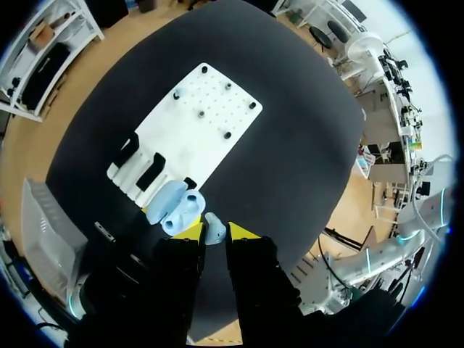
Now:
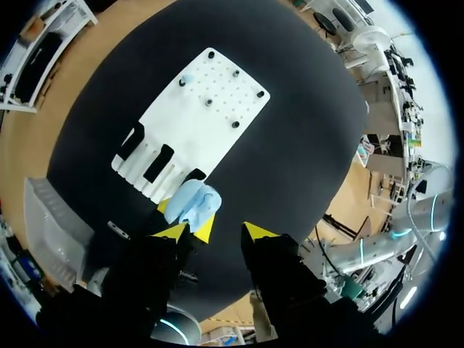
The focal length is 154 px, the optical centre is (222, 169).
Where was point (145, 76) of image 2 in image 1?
[142, 89]
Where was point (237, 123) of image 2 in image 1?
[229, 134]
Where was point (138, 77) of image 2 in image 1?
[136, 90]
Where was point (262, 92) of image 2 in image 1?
[253, 103]
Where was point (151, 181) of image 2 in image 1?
[144, 190]
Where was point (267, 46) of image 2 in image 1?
[258, 59]
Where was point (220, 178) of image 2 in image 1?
[213, 188]
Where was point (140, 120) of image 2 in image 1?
[135, 131]
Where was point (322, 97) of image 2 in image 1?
[315, 106]
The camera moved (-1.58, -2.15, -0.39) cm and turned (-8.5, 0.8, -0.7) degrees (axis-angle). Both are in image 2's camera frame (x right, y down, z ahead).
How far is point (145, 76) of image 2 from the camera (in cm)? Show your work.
Same point in image 1: (142, 89)
Lens distortion: too large to triangulate
Depth by eye ≈ 22.1 cm
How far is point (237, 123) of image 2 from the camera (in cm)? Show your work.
Same point in image 1: (229, 134)
Lens distortion: small
Corrected for the turn = (229, 134) rotated by (8.5, -0.8, 0.7) degrees = (228, 109)
Parallax in y = 109 - 123 = -14 px
Pixels from centre = 109 - 169 = -60 px
Depth = (focal length * move down - pixels from centre * move ahead) / parallax = (154 * (-2.15) - (-60) * (-0.39)) / (-14) = (-331.1 - 23.4) / (-14) = -354.5 / (-14) = 25.3 cm
